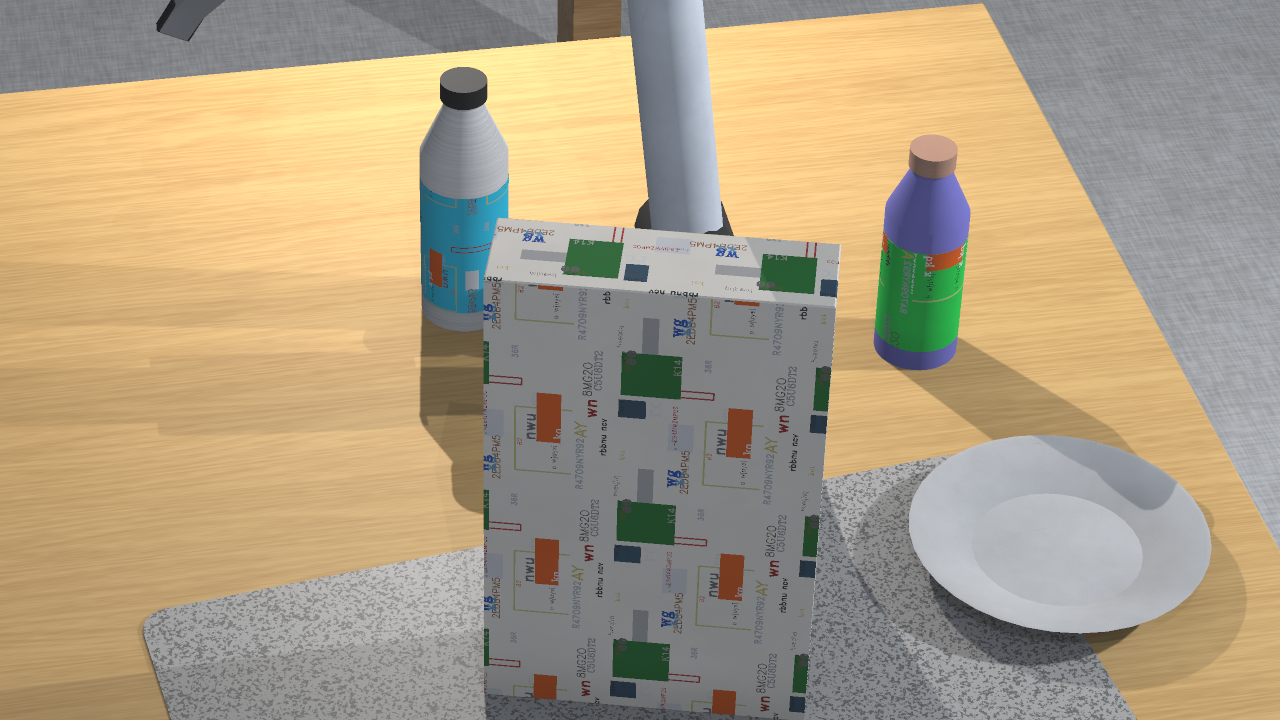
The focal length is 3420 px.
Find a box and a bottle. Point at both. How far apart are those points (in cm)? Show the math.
Box: pixel (654, 465), depth ~ 185.2 cm
Bottle: pixel (460, 200), depth ~ 217.6 cm
Offset across the image ~ 20.0 cm
Depth offset = 217.6 - 185.2 = 32.4 cm
Distance = sqrt(offset across the image**2 + depth offset**2) = sqrt(20.0**2 + 32.4**2) = 38.1 cm
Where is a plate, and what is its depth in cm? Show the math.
Location: (1060, 534)
Opposite edges: (910, 509), (1209, 559)
Apparent span = sqrt((1209 - 910)**2 + (559 - 509)**2) = 303 px
True span ~ 18.2 cm
Distance from the camera = focal length * true span / apparent span = 3420 * 18.2 / 303 = 205.4 cm
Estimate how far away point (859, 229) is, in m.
2.343
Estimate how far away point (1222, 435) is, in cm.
325.9
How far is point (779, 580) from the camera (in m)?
1.894
